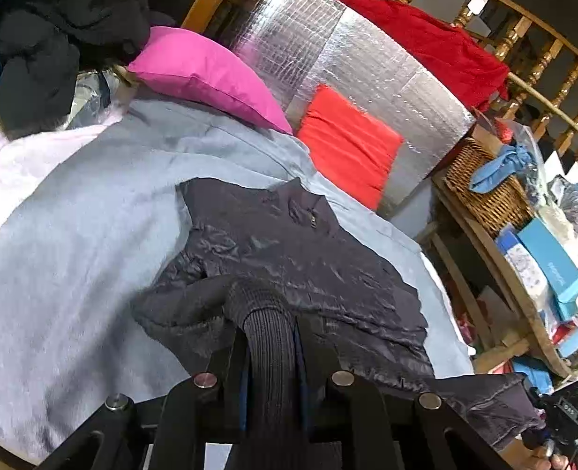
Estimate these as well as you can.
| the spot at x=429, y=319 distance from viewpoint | 65.5 centimetres |
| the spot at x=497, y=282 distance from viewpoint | 74.7 centimetres |
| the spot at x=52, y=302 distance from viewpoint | 21.8 centimetres |
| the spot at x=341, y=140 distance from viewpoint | 98.6 centimetres |
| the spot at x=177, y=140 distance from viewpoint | 57.1 centimetres |
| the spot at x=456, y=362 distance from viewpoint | 58.7 centimetres |
